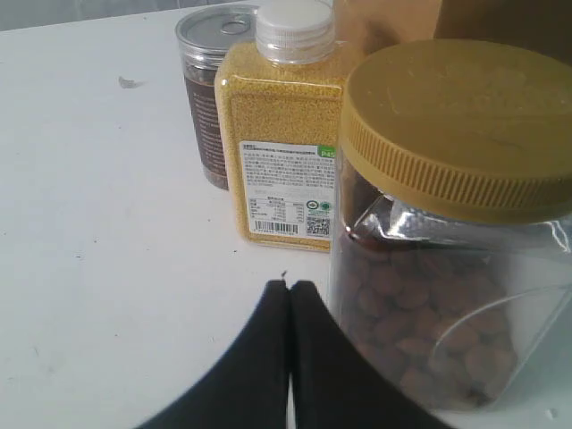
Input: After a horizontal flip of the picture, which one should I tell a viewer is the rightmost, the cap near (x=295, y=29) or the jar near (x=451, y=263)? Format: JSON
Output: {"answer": "the cap"}
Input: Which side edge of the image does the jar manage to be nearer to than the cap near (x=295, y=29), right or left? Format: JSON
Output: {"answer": "right"}
